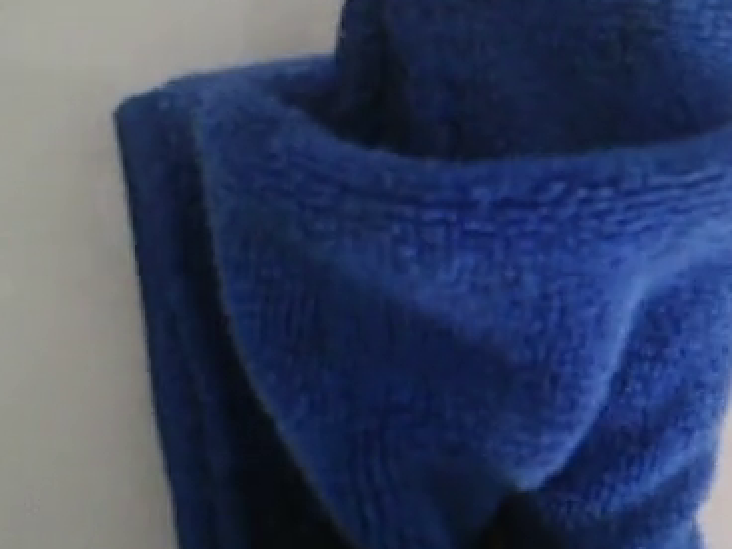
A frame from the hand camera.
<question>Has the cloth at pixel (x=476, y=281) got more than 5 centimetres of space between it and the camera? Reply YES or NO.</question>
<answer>YES</answer>
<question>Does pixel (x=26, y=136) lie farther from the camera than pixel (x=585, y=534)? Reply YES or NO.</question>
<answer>YES</answer>
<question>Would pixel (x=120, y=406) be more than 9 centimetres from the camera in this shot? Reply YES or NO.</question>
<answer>YES</answer>
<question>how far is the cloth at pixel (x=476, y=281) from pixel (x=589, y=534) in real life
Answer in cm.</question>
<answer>3.6 centimetres</answer>
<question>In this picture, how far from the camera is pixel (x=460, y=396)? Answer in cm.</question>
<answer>9.0 centimetres</answer>
